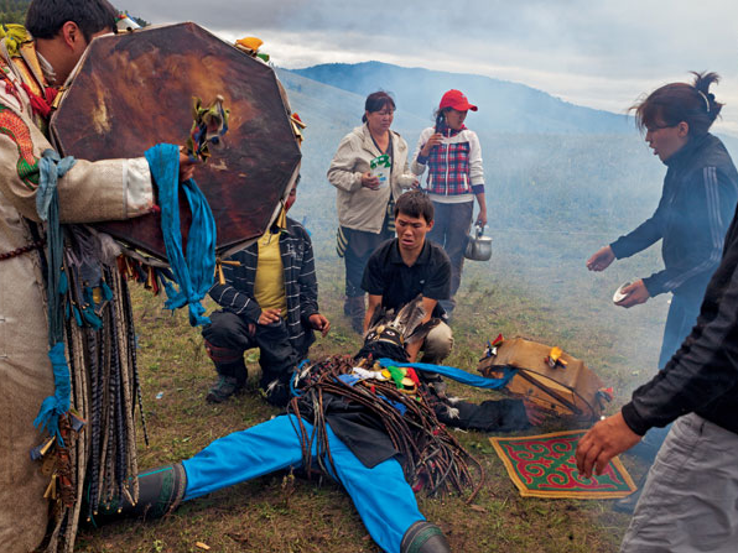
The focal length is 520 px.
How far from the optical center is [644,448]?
3463 mm

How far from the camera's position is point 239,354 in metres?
3.82

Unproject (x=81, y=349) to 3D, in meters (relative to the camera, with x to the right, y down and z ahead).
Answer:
(-1.08, 0.27, 1.97)

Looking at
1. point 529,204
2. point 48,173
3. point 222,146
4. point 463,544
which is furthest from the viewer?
point 529,204

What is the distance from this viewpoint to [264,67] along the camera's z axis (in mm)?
1952

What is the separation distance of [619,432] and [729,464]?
0.31 m

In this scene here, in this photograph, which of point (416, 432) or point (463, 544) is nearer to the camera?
point (463, 544)

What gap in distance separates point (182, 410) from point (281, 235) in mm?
1438

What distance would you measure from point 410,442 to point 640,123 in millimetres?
2465

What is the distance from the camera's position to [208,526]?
262 cm

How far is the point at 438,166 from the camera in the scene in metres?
5.94

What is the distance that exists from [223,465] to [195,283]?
1.24 meters

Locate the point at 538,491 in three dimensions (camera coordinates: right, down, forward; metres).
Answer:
(0.98, 1.25, 3.00)

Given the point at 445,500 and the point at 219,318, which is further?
the point at 219,318

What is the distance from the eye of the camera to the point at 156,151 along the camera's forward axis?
168 cm

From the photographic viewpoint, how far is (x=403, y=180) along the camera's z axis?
5697 mm

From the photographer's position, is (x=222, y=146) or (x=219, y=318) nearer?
(x=222, y=146)

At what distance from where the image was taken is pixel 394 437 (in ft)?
9.46

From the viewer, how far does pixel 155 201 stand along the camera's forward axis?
173cm

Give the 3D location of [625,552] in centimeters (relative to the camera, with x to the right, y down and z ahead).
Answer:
(84, 90, 169)

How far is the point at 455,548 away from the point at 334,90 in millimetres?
18868

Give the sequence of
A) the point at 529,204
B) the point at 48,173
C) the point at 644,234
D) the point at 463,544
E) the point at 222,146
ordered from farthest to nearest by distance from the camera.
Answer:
the point at 529,204, the point at 644,234, the point at 463,544, the point at 222,146, the point at 48,173

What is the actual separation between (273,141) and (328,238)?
26.7 feet
